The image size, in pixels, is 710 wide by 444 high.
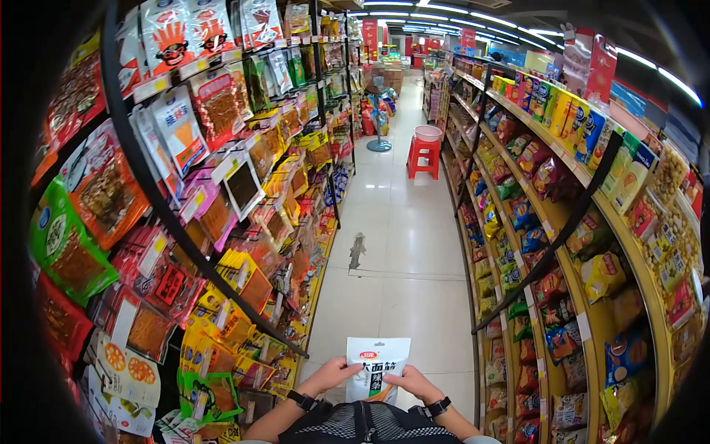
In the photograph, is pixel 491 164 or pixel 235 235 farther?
pixel 491 164

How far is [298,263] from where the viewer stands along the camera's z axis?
1.24 meters

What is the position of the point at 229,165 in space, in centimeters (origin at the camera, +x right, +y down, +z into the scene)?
(-39.5, -15.8, 52.0)

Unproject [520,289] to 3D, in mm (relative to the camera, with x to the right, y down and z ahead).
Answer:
(749, 338, 951)

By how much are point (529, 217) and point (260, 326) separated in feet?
4.68

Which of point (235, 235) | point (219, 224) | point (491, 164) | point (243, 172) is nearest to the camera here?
point (219, 224)

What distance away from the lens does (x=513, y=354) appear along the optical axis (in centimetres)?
85.6

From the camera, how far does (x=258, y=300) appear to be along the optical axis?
0.79 m

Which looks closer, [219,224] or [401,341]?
[401,341]

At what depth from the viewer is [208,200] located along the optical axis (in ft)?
1.92

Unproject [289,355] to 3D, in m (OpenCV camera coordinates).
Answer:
(-0.503, 0.793, 1.142)

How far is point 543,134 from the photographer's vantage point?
2.431 ft

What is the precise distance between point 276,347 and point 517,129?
1.77m

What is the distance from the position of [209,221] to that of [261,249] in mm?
282

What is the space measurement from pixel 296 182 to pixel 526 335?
1506mm

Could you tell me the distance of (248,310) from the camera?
70.4 cm

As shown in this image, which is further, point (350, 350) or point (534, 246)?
point (534, 246)

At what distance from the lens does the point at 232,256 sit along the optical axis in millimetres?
690

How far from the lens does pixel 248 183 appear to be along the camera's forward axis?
2.582 ft

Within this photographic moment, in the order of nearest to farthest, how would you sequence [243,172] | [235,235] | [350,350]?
[350,350] → [243,172] → [235,235]

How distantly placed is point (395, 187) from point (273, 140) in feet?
6.09

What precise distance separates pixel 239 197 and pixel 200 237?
0.22 meters

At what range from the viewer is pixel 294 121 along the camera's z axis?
120.0 centimetres
